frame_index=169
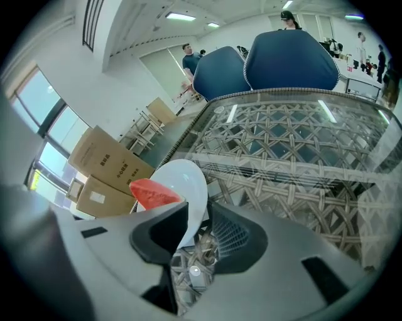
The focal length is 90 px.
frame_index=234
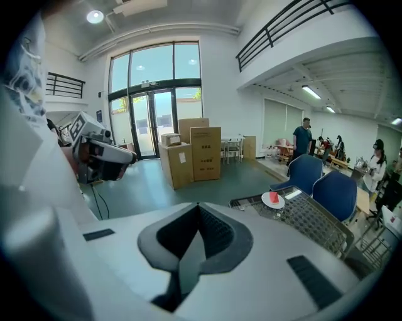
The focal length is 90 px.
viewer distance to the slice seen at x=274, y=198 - 45.9 cm.
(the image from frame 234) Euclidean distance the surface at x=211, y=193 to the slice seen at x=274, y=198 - 120.5 cm.
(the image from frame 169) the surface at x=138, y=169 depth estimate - 127.8 cm.
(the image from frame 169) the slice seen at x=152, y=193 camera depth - 11.0 cm.
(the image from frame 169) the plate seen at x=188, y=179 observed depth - 14.1 cm.
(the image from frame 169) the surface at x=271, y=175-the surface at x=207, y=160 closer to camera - The surface at x=271, y=175.
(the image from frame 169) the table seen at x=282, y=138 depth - 12.3 cm.
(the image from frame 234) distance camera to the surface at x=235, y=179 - 193.9 cm.
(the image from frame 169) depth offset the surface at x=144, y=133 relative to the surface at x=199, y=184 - 178.1 cm.
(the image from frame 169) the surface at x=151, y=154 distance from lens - 191.9 cm.
